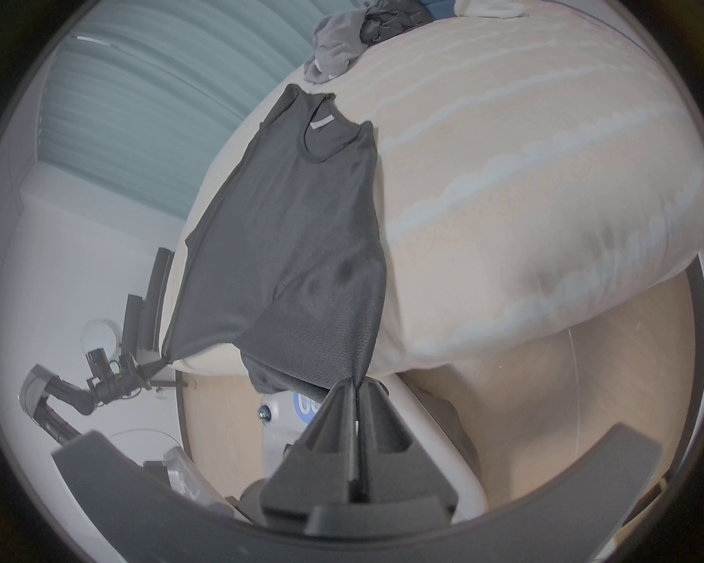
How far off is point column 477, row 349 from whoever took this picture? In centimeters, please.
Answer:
approx. 9.4 cm
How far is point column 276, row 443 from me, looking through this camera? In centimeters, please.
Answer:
approx. 34.1 cm
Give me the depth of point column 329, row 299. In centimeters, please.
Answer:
approx. 12.4 cm
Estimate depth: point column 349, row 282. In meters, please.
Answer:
approx. 0.117 m
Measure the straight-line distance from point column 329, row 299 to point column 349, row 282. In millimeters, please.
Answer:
approx. 19 mm
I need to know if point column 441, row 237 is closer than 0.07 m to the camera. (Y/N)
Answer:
N
